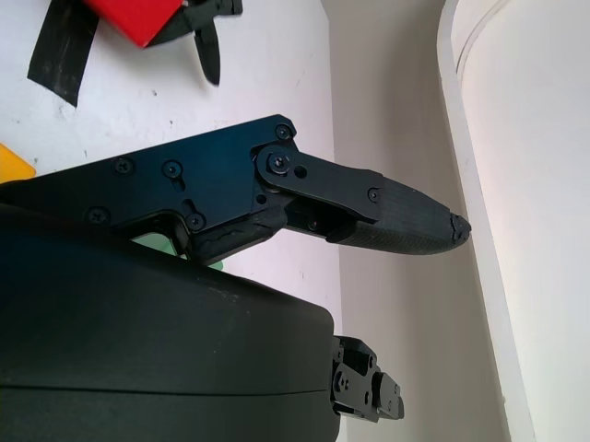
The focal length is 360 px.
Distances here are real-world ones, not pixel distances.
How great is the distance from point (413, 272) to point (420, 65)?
0.482 m

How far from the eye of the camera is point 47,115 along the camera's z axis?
0.205m

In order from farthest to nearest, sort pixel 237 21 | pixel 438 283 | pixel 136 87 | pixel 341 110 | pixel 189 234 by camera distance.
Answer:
pixel 341 110
pixel 438 283
pixel 237 21
pixel 136 87
pixel 189 234

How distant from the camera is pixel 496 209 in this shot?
2.174 feet

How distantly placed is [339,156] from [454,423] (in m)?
0.561

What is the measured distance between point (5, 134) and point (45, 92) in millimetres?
37

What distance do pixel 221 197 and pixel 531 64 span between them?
85.0 centimetres

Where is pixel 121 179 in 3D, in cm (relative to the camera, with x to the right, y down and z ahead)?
(-3.7, -0.9, 7.4)

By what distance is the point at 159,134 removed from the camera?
0.958 ft

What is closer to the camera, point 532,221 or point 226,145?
point 226,145

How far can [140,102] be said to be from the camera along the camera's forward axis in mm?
276

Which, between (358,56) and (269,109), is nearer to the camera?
(269,109)

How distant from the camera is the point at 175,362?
0.061 m

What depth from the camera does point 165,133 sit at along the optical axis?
29.8 centimetres

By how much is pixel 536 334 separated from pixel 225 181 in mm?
664

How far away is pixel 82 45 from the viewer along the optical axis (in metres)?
0.233

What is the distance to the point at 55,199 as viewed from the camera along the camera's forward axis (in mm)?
68

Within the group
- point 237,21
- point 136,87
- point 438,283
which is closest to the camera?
point 136,87

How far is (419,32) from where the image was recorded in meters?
0.845

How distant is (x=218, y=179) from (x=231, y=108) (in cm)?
35.2

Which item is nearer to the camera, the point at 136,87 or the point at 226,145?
the point at 226,145

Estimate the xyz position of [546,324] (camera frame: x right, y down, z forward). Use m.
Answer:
(0.394, 0.166, 0.580)

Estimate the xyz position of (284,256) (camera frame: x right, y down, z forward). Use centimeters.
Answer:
(-2.5, 4.7, 49.0)
